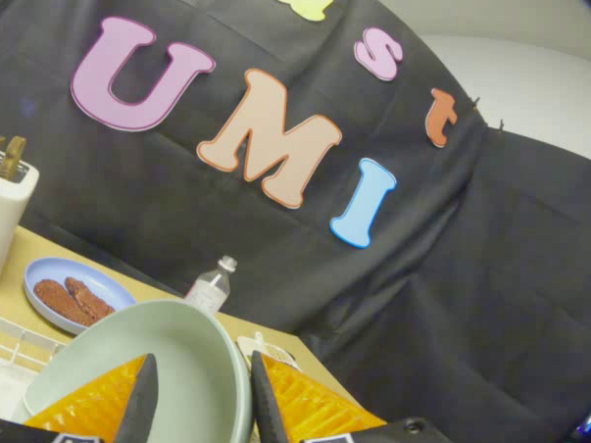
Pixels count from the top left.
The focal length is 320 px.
As seen in the photo, which lies farther from the camera: the surface at (448, 314) or the surface at (462, 90)? surface at (462, 90)
How far away does the surface at (441, 202) sit from the point where this was shot? (in millimetres) 1150
Is the surface at (13, 374) or is the surface at (396, 120) the farther one from the camera? surface at (396, 120)
I want to know how far the surface at (468, 270) is from the camera. (in millimetres) 1068
Tell me how far into the scene the surface at (408, 161) sits, measured from the camera. (in millimetres) 1086
